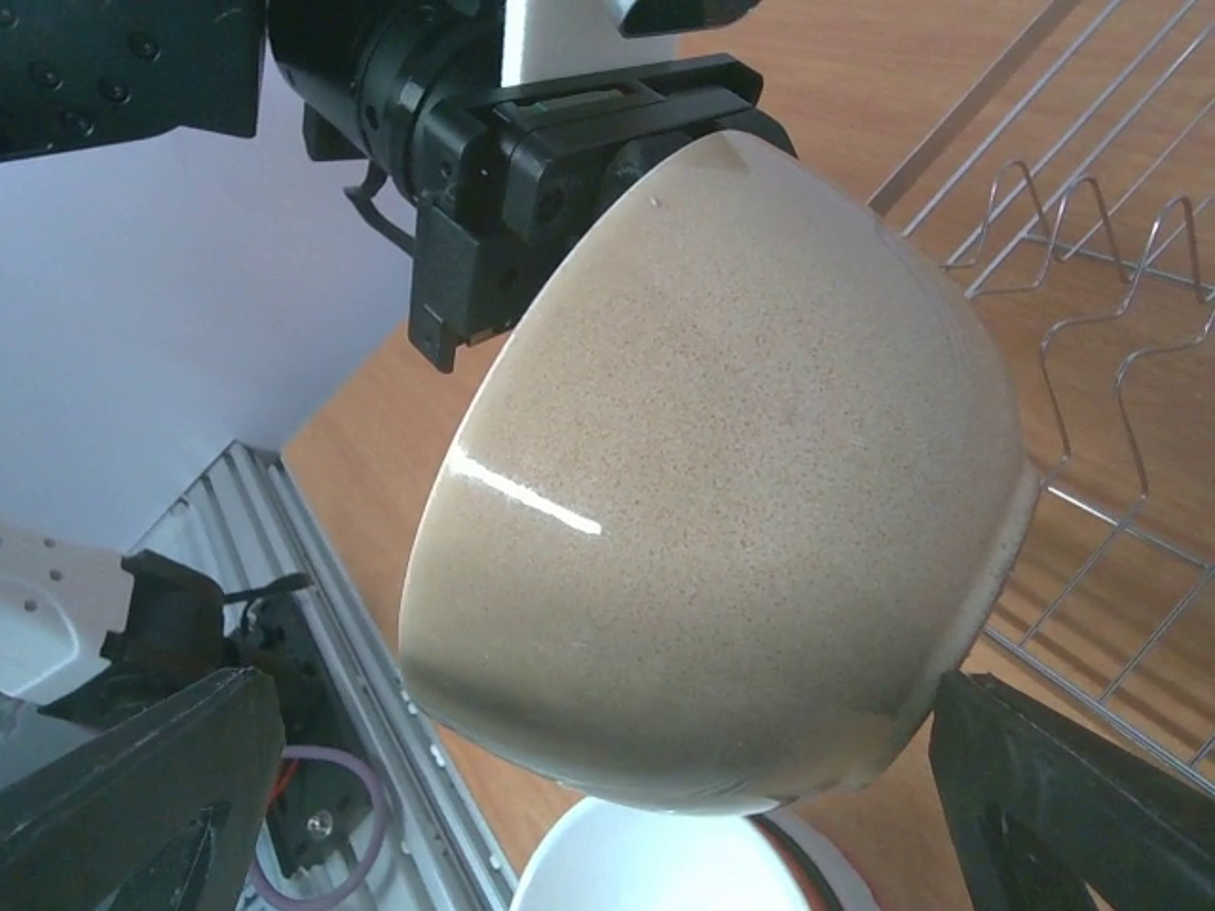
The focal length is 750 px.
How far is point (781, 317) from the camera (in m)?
0.088
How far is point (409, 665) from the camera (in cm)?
9.6
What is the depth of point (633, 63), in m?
0.173
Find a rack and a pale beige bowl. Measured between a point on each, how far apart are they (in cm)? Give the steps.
Rack: at (1056, 190), depth ~ 39.8 cm
Pale beige bowl: at (735, 492), depth ~ 8.3 cm
Gap across the image ~ 27.2 cm
Depth gap = 39.8 - 8.3 = 31.5 cm
Total distance = sqrt(gap across the image**2 + depth gap**2) = sqrt(27.2**2 + 31.5**2) = 41.6 cm
